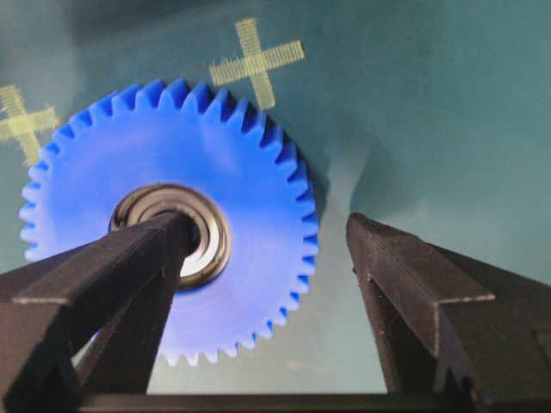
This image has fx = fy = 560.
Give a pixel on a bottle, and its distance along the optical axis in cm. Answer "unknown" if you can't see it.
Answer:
unknown
Locate the silver-and-black bearing with one point. Answer "unknown" if you can't see it.
Answer:
column 203, row 250
Tell me the distance from the viewpoint to pixel column 59, row 157. Report lengths in cm. No need to be exact.
Answer:
15cm
Straight-line distance, pixel column 455, row 41 to pixel column 208, row 105 (cm)? No need to be exact.
Answer:
7cm
Please tell me the depth of the large gear at column 250, row 173 as seen from the camera. Report lengths in cm. No need to be exact. Answer "unknown" if you can't see it.
Answer:
15cm
